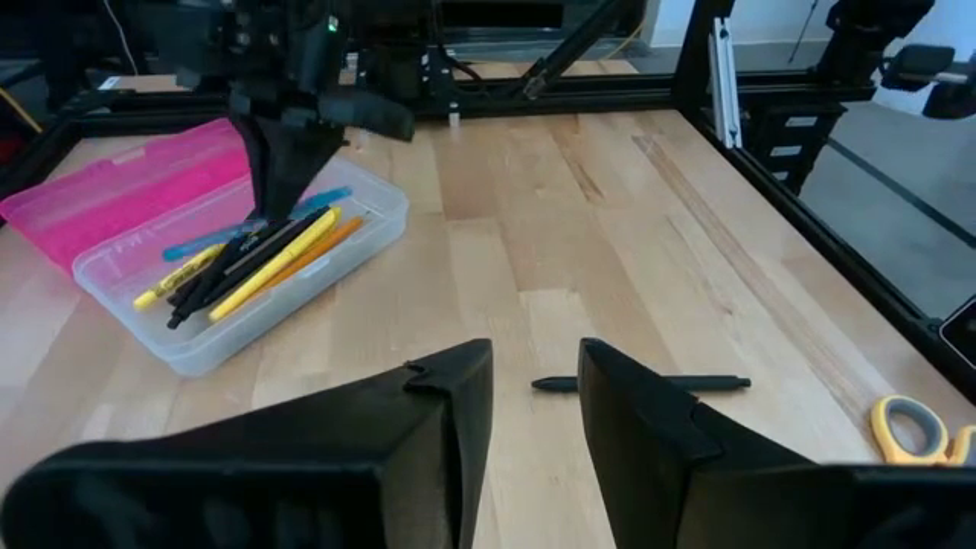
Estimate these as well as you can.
- The yellow pencil seen at x=321, y=227: how far in front of the fingers, along the direction the hand points?
A) 0.307 m
B) 0.663 m
- A
- With depth held fixed, what translation aligns the gripper with the scissors?
A) left: 0.252 m and up: 0.141 m
B) right: 0.252 m and up: 0.141 m
C) left: 0.252 m and down: 0.141 m
D) right: 0.252 m and down: 0.141 m
- D
- What lateral offset do the fingertips have to make up to be aligned with the yellow pencil seen at x=321, y=227?
A) right: 0.155 m
B) left: 0.155 m
- B
- How far forward until the jaws are level with the scissors?
A) 0.144 m
B) 0.279 m
- A
